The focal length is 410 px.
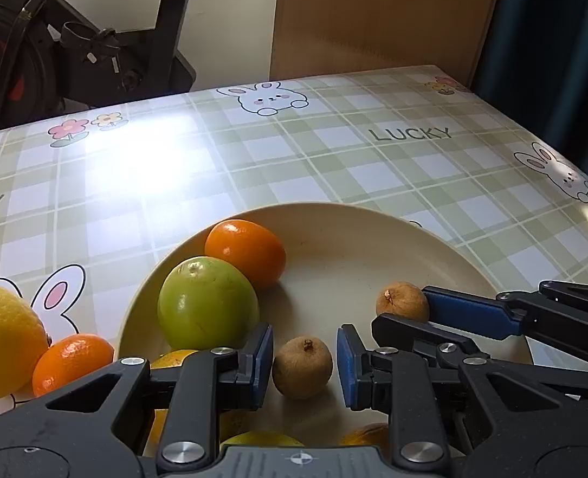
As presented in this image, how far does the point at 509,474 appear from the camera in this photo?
49 mm

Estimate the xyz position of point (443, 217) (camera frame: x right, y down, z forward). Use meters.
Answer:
(0.108, -0.016, 0.282)

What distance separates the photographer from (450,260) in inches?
8.55

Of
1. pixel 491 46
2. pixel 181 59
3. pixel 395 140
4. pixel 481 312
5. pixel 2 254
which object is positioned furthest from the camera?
pixel 181 59

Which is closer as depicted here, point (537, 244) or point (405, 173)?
point (537, 244)

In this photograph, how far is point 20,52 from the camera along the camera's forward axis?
81.1 centimetres

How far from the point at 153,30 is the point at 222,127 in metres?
0.691

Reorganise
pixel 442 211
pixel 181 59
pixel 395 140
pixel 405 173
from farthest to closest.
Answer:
pixel 181 59, pixel 395 140, pixel 405 173, pixel 442 211

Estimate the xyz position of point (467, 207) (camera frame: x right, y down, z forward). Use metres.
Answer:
(0.134, -0.024, 0.293)

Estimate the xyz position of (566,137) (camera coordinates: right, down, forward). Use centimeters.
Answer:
(36.6, -13.6, 44.6)

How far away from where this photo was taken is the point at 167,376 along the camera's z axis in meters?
0.094

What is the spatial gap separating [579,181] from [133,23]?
1.248 meters

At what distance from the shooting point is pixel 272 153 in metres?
0.319

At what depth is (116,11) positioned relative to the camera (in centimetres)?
104.1

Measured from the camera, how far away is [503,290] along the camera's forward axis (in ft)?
0.774

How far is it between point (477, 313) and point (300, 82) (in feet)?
1.134

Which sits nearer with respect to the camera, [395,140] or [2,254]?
[2,254]

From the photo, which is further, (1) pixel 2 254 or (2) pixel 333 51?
(2) pixel 333 51

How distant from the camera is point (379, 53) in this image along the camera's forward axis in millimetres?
549

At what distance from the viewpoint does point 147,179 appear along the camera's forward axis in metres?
0.283

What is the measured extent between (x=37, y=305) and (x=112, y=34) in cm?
73.4

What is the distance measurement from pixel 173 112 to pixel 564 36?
496mm

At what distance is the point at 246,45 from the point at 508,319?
4.005 feet
